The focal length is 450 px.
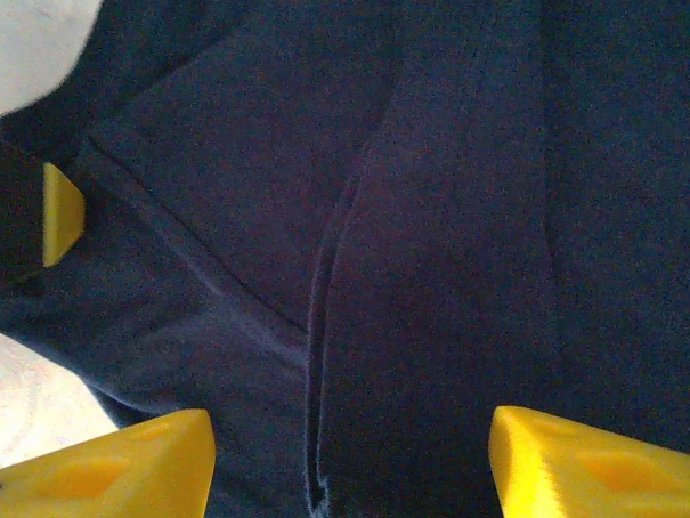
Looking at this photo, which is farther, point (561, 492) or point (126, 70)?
point (126, 70)

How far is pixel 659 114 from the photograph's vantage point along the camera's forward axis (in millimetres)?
127

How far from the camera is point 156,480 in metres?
0.07

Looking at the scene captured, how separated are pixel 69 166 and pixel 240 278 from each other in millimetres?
91

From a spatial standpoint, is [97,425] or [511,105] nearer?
[511,105]

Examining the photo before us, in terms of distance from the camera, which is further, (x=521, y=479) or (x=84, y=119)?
(x=84, y=119)

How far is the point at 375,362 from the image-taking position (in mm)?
138

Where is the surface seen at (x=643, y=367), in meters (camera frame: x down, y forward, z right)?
(0.032, 0.130, 0.087)

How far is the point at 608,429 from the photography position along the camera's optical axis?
131 mm

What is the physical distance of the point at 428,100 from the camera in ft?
0.46

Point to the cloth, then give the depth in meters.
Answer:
[439,217], 0.137 meters

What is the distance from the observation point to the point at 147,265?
0.567 feet

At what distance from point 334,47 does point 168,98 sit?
0.07 metres

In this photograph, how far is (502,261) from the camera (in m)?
0.14

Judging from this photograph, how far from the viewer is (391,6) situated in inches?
5.71

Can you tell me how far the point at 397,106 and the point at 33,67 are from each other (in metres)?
0.16

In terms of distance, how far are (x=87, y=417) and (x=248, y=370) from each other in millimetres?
92

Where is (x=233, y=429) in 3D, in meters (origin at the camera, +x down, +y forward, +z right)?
(0.063, 0.165, -0.041)
